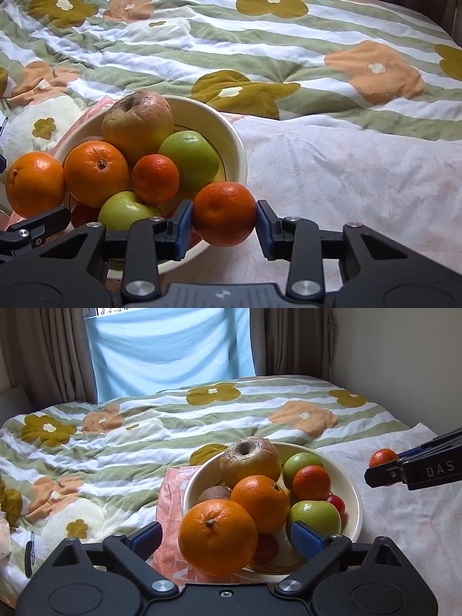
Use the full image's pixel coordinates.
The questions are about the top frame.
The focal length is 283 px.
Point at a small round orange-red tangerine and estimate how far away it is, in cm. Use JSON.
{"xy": [224, 214], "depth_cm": 12.5}
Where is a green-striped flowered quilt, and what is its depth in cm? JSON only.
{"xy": [219, 29], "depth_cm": 83.6}
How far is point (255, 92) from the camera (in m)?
0.606
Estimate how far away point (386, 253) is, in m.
0.072
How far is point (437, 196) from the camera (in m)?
0.224
